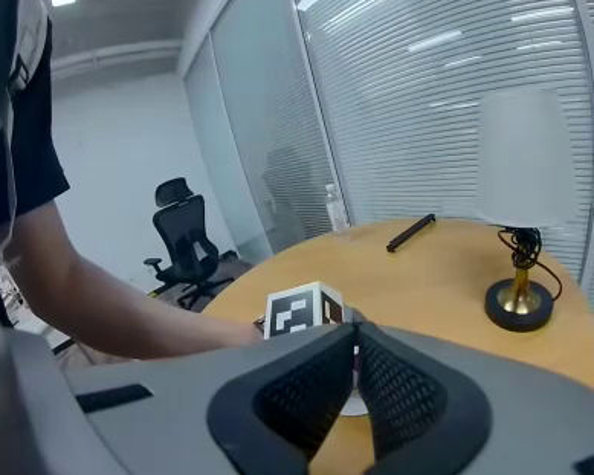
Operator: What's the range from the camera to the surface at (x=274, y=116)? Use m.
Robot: 1.328 meters
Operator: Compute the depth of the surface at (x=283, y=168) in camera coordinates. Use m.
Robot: 1.478 meters
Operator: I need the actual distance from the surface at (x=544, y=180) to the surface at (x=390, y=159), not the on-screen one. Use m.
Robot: 0.744 meters
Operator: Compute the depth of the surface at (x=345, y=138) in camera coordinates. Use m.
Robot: 0.987 meters
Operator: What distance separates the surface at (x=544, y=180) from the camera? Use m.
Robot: 0.163 meters
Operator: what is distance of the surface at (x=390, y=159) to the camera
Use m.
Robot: 0.854 meters
